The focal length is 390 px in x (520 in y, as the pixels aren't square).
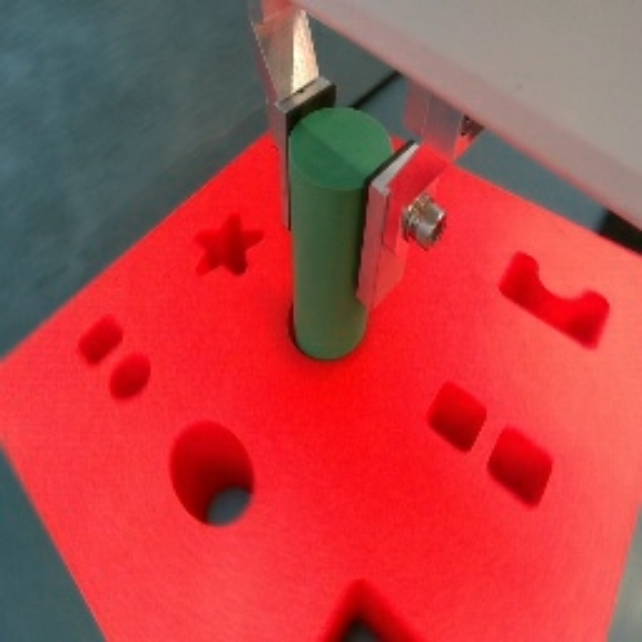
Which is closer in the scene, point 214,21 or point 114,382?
point 114,382

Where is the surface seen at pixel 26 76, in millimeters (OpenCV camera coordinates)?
(-170, -110, 231)

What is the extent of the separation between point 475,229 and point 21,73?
0.267 m

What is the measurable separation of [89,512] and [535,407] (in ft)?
0.542

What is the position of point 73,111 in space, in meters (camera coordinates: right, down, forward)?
(-0.149, -0.099, 0.243)

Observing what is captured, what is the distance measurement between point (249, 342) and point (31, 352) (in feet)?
0.319

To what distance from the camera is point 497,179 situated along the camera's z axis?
0.970 feet

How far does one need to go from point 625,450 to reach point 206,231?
19.3 centimetres

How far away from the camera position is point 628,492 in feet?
0.427

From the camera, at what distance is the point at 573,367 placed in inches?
6.09

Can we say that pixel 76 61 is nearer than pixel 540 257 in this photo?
No

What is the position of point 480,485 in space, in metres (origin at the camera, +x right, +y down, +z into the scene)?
(0.057, 0.041, 0.133)

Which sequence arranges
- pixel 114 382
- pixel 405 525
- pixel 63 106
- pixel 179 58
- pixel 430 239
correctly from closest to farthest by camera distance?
pixel 430 239 → pixel 405 525 → pixel 114 382 → pixel 63 106 → pixel 179 58

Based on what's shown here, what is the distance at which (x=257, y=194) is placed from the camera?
0.721 feet

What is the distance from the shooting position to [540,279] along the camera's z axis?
17.8cm

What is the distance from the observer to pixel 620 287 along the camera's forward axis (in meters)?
0.173

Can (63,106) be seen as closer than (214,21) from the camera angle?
Yes

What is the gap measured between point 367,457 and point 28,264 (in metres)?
0.214

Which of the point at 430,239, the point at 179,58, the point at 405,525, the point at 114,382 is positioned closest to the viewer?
the point at 430,239

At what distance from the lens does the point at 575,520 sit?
0.126m

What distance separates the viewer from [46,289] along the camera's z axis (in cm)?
23.1

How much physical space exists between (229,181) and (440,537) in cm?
17.6

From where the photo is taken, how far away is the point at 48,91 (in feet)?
0.775
